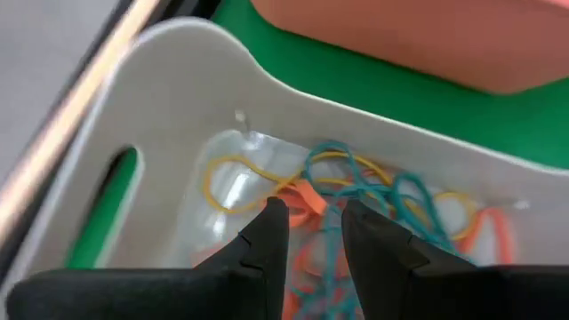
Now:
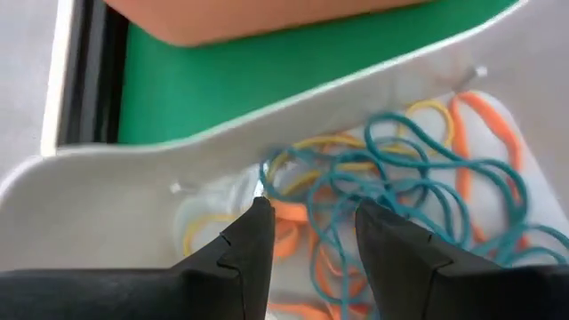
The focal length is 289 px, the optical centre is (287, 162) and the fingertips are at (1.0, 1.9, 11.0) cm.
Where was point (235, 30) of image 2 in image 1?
[319, 36]
